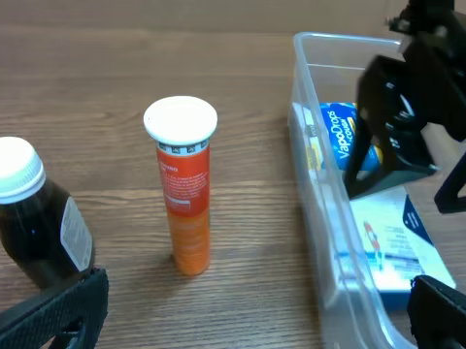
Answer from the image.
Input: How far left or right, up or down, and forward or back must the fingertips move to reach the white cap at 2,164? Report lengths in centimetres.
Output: Left: 12.1 centimetres; up: 1.1 centimetres; forward: 6.5 centimetres.
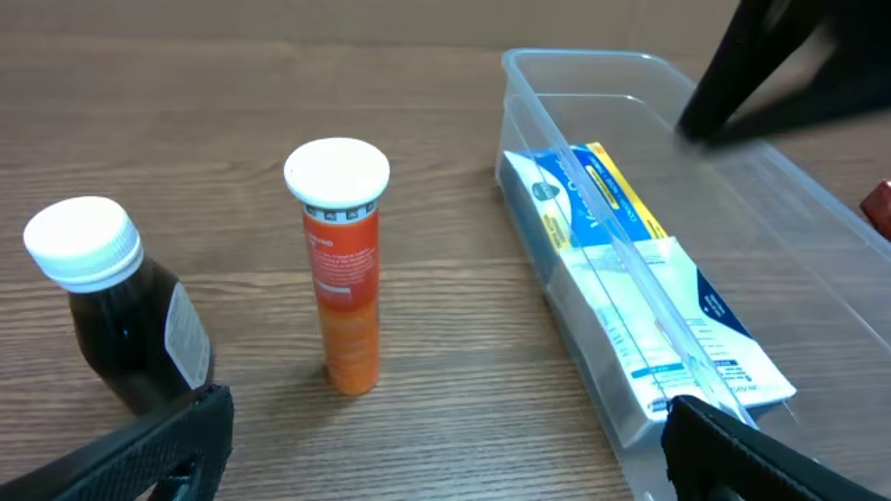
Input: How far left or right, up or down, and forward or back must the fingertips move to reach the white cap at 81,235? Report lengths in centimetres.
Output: Left: 12.1 centimetres; up: 1.2 centimetres; forward: 6.5 centimetres.
